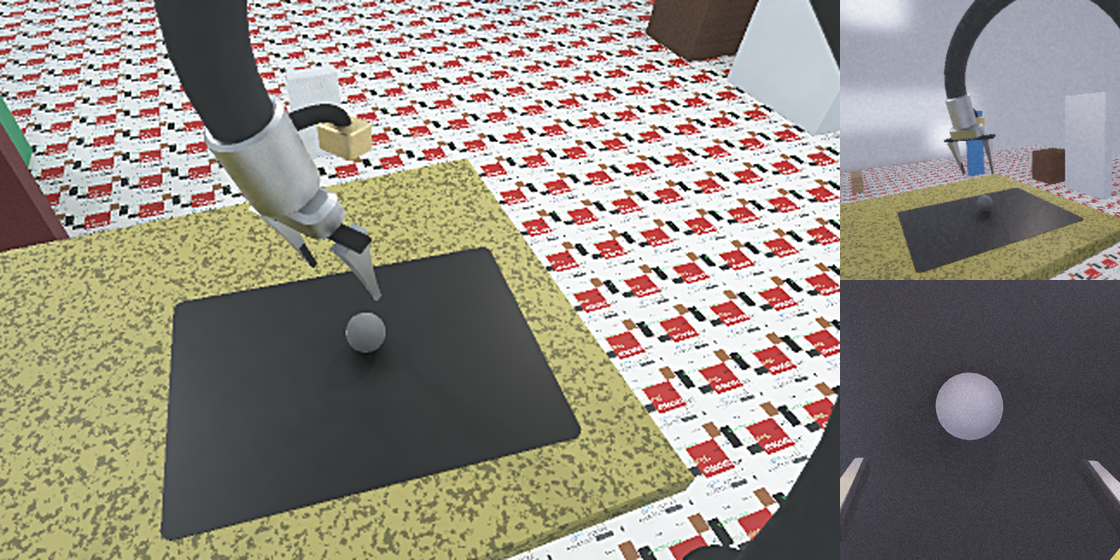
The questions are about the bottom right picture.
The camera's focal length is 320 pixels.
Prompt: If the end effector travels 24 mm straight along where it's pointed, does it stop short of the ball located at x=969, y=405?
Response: Yes

